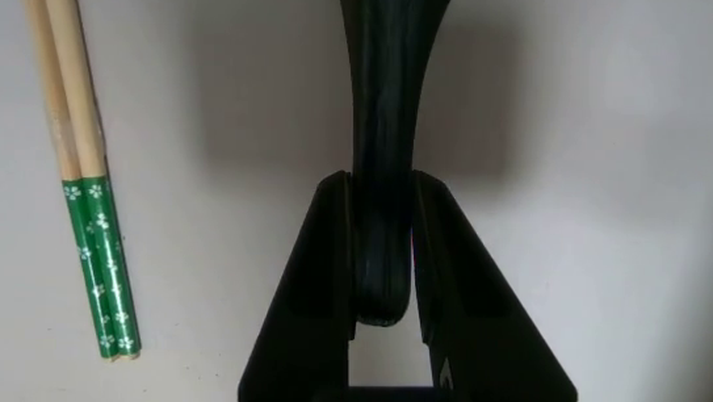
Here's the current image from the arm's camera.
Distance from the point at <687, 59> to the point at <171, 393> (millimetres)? Close to 239 millimetres.
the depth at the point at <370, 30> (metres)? Roughly 0.102 metres.
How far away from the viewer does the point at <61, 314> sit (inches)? Roughly 7.0 inches.
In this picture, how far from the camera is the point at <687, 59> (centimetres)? Close to 13.8 centimetres.
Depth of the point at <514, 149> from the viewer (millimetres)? 150 millimetres.
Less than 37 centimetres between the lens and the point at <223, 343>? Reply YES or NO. YES.
